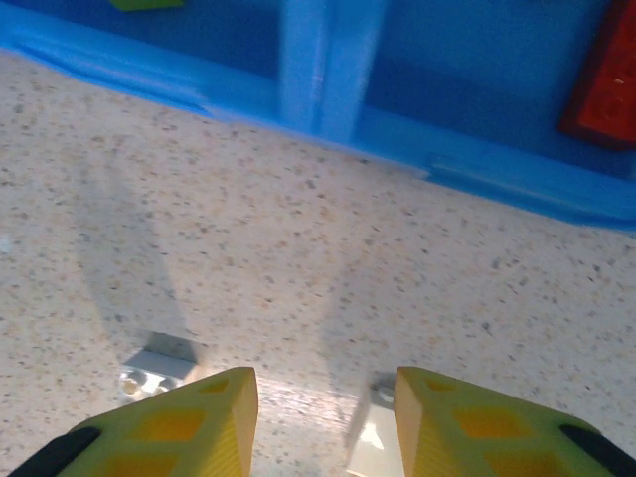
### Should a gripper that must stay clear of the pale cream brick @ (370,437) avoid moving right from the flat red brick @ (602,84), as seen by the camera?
No.

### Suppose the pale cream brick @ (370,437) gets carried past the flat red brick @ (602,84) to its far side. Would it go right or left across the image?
Right.

